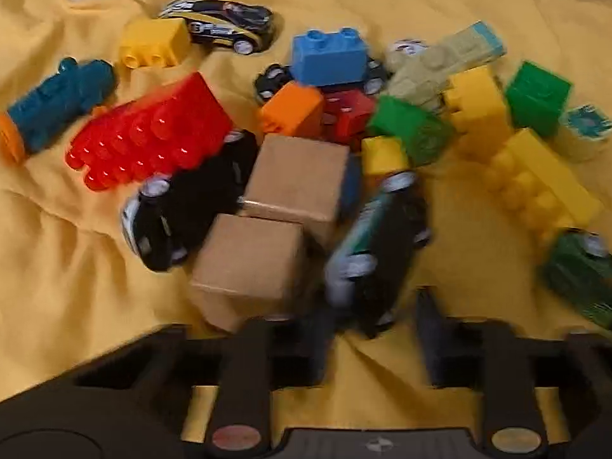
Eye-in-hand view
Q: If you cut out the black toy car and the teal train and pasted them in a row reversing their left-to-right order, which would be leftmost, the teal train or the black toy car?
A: the black toy car
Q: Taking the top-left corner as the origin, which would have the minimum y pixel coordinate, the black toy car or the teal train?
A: the teal train
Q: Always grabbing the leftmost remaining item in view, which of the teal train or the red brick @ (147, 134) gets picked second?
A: the red brick
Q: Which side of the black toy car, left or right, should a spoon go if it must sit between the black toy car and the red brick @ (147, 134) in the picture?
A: left
